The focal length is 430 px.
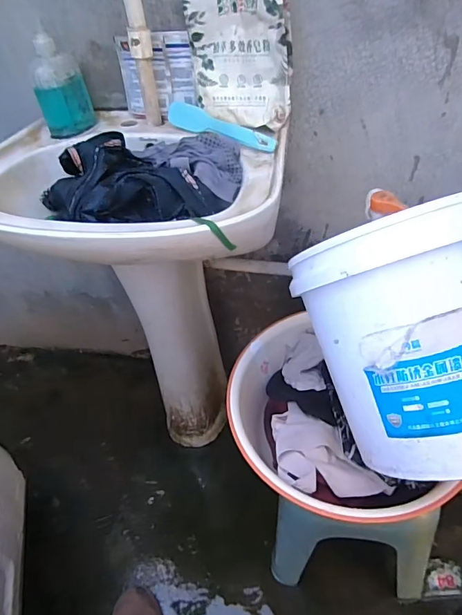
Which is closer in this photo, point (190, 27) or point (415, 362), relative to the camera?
point (415, 362)

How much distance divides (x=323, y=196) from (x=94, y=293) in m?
0.651

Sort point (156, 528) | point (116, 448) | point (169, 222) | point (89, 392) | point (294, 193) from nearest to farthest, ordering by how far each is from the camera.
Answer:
point (169, 222) → point (294, 193) → point (156, 528) → point (116, 448) → point (89, 392)

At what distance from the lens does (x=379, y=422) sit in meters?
0.449

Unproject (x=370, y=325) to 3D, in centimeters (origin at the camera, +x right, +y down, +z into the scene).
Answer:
(14.1, 1.9, 43.1)

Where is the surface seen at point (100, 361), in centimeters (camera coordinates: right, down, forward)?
(-42.2, 17.6, 137.7)

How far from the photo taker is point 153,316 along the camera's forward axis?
796mm

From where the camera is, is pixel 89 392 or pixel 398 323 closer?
pixel 398 323

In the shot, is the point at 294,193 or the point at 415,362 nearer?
the point at 415,362

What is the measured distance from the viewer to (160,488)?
1048 millimetres

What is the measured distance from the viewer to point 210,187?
59.7 cm

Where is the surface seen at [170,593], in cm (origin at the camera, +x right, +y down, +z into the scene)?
(-12.5, 59.3, 88.3)

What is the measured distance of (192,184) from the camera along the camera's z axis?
577 mm

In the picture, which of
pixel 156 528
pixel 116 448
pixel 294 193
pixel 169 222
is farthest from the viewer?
pixel 116 448

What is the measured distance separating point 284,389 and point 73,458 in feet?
2.309

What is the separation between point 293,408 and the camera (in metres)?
0.684

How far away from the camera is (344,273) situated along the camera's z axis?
42.1 cm

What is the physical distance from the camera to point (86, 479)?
1.093m

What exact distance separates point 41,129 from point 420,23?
62.3 cm

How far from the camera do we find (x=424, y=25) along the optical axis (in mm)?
606

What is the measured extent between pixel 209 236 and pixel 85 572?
0.869 metres

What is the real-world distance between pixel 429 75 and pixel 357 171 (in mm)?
178

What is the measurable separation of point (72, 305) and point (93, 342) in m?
0.186
